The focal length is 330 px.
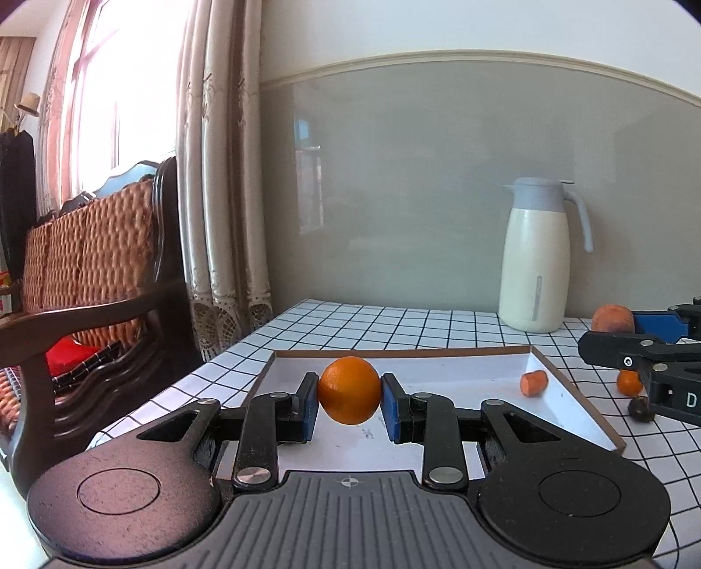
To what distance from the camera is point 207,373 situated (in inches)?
16.94

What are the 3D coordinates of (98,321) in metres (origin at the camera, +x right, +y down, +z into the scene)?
(-0.504, 0.038, 0.512)

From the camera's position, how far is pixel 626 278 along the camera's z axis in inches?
20.94

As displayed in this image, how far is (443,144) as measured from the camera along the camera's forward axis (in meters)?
0.605

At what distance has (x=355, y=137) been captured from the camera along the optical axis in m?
0.661

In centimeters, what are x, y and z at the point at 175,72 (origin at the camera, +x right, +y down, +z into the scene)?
(-47.1, -62.0, 62.2)

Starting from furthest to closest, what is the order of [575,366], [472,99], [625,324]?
[472,99] > [575,366] > [625,324]

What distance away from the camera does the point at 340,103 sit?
0.649 meters

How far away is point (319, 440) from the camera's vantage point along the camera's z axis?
0.991 feet

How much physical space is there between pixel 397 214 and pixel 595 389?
20.06 inches

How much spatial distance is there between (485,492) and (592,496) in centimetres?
2.4

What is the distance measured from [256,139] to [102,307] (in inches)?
19.59

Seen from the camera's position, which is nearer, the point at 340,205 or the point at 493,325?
the point at 493,325

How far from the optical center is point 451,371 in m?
0.391

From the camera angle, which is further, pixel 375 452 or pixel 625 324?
pixel 375 452

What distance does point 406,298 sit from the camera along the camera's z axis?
0.717 m

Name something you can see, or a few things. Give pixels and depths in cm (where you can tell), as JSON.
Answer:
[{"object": "checked tablecloth", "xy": [394, 320], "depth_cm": 63.0}, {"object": "short orange stub", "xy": [535, 383], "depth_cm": 33.5}, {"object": "dark wrinkled fruit", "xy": [641, 409]}, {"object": "grey lid", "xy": [539, 195], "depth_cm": 47.5}, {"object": "wooden armchair", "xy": [101, 280], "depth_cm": 80.7}]

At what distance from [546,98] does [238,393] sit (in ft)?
2.568
